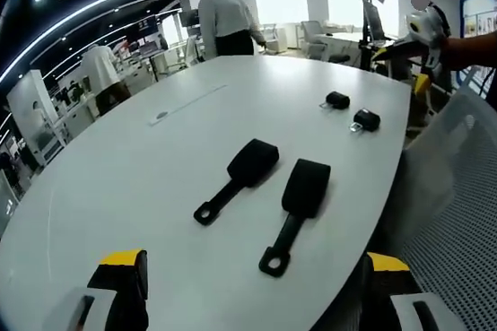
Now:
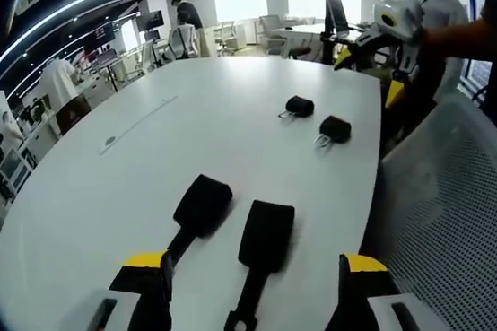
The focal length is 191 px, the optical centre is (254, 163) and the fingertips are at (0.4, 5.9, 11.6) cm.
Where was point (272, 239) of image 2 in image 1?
[311, 189]
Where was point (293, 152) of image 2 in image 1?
[330, 135]
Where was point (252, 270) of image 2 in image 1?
[291, 215]
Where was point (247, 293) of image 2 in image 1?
[284, 233]
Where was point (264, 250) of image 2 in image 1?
[303, 196]
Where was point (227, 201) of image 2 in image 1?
[274, 161]
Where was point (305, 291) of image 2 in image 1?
[335, 237]
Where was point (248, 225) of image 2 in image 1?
[291, 177]
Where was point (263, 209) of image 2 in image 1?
[305, 166]
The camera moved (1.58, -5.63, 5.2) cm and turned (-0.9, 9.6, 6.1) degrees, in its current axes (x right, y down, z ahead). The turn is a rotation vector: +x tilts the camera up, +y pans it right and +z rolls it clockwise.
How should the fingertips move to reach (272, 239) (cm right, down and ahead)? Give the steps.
Same point in image 1: (311, 189)
Lens distortion: too large to triangulate
Depth by eye ≈ 18.3 cm
Right of the camera ≈ 1.9 cm
Down from the camera ≈ 7.8 cm
Offset = (right, down, depth) - fingertips = (1.9, 7.8, 18.3) - (0.4, 5.9, 11.6) = (1.5, 1.9, 6.7) cm
Is that point where the fingertips would close? no
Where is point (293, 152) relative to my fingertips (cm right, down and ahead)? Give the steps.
Same point in image 1: (330, 135)
Lens distortion: too large to triangulate
Depth by eye ≈ 31.0 cm
Right of the camera ≈ 6.5 cm
Down from the camera ≈ -1.9 cm
Offset = (right, down, depth) - fingertips = (6.5, -1.9, 31.0) - (0.4, 5.9, 11.6) = (6.1, -7.8, 19.4) cm
Is that point where the fingertips would close? no
